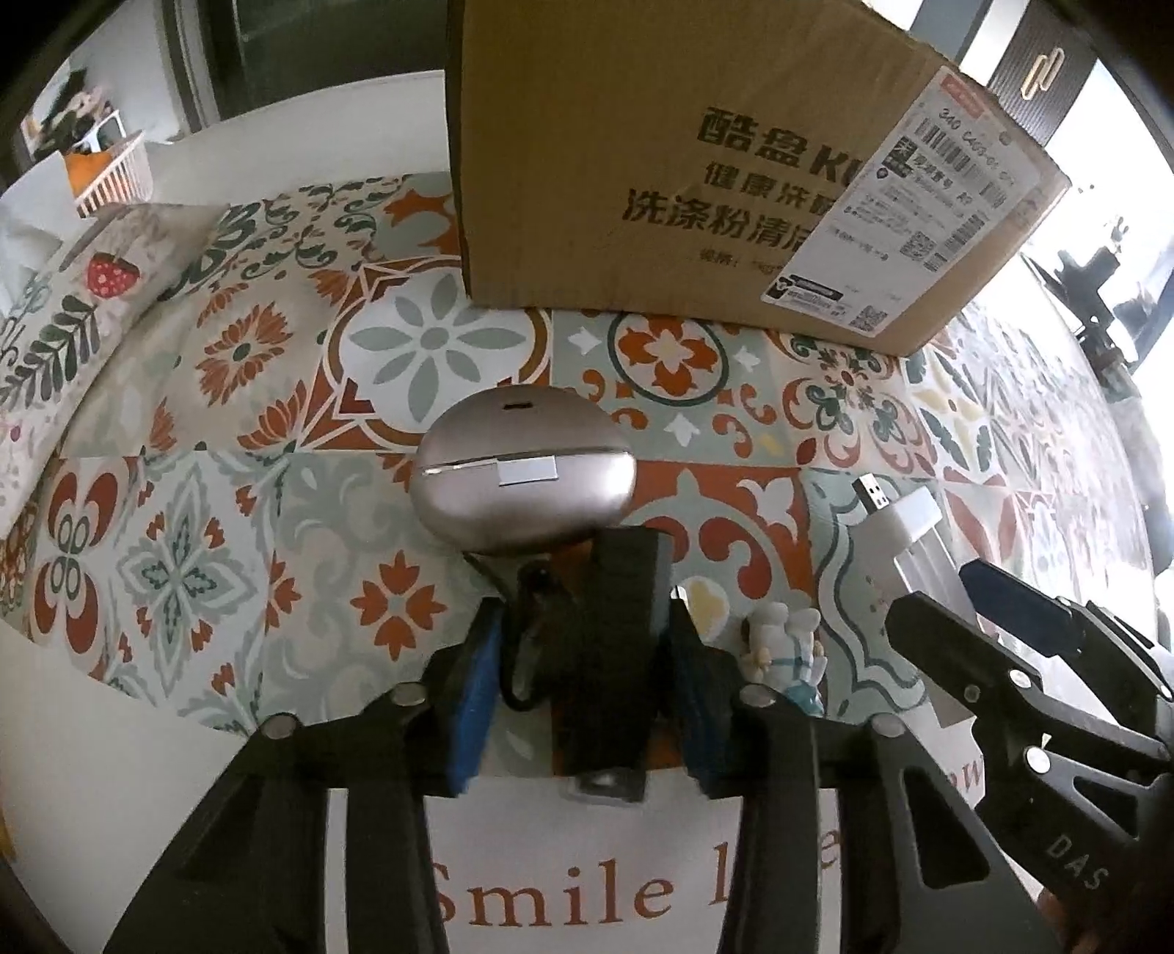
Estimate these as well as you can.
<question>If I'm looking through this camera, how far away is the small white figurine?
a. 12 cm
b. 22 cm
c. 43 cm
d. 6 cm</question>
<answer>a. 12 cm</answer>
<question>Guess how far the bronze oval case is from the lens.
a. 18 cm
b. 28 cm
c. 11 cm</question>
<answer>c. 11 cm</answer>
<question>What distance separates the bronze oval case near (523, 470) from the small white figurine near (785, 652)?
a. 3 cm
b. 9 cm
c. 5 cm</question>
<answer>b. 9 cm</answer>
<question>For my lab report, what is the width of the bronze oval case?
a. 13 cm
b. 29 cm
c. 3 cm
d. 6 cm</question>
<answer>d. 6 cm</answer>
